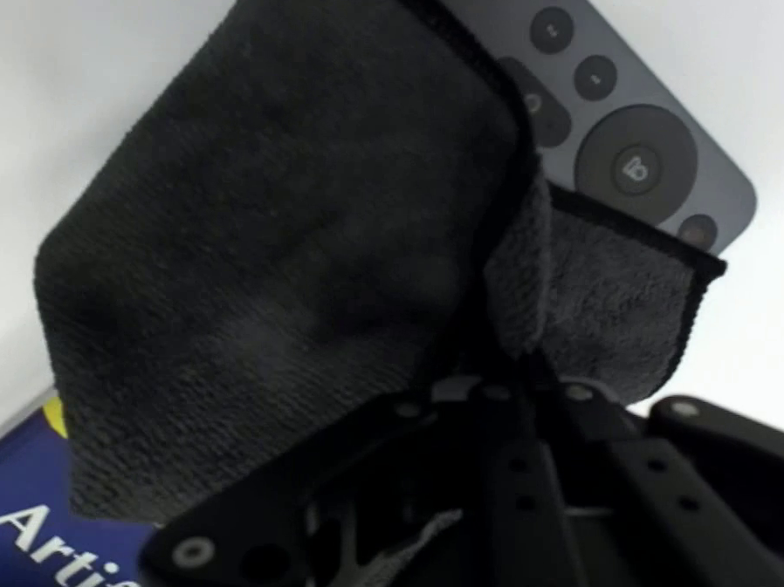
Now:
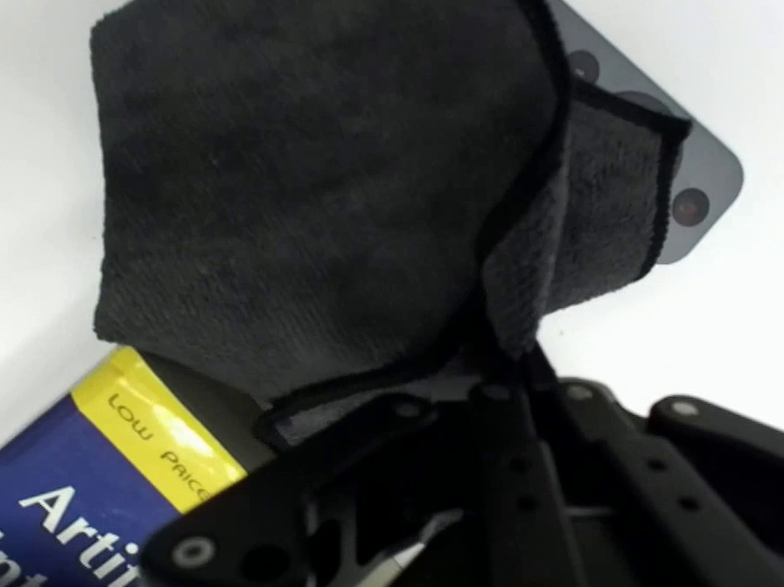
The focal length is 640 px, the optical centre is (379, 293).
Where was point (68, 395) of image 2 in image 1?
[39, 409]
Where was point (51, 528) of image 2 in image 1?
[24, 547]
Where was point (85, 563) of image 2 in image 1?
[62, 582]
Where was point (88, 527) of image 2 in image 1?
[64, 546]
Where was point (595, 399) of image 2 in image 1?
on the gripper
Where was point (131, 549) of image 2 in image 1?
[110, 567]
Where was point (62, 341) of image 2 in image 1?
[31, 346]
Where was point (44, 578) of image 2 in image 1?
out of view
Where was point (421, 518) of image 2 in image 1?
on the gripper
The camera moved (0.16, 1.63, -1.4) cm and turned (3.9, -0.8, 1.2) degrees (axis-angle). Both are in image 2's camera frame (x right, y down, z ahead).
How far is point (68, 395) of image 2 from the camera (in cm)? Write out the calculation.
Same point in image 1: (39, 409)
Lens distortion: small
With the camera's turn undone = (39, 409) rotated by (-3.9, 0.8, -1.2) degrees = (48, 461)
Parallax in y = 461 - 395 = 66 px
Pixels from centre = 461 - 293 = 168 px
Depth = (focal length * move down - pixels from centre * move ahead) / parallax = (640 * 1.63 - 168 * (-1.4)) / 66 = (1043.2 - (-235.2)) / 66 = 1278.4 / 66 = 19.4 cm
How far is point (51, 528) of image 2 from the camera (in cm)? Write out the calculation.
Same point in image 1: (24, 547)
Lens distortion: small
With the camera's turn undone = (24, 547) rotated by (-3.9, 0.8, -1.2) degrees = (31, 604)
Parallax in y = 604 - 528 = 76 px
Pixels from centre = 604 - 293 = 311 px
Depth = (focal length * move down - pixels from centre * move ahead) / parallax = (640 * 1.63 - 311 * (-1.4)) / 76 = (1043.2 - (-435.4)) / 76 = 1478.6 / 76 = 19.5 cm
